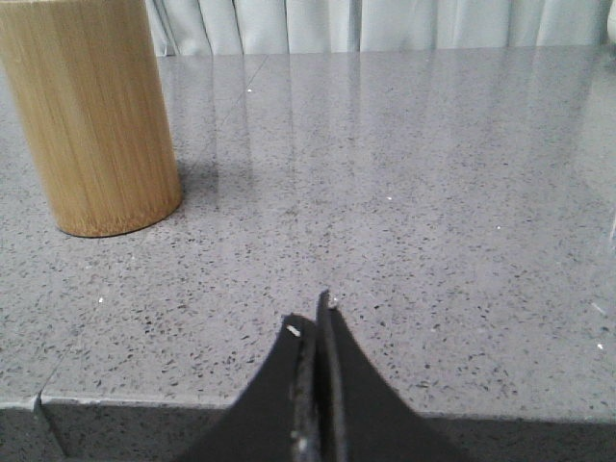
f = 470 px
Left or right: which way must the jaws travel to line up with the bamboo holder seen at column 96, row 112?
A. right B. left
B
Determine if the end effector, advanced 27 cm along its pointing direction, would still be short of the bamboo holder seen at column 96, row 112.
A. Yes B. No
B
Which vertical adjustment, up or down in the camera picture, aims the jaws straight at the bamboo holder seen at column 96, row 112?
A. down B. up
B
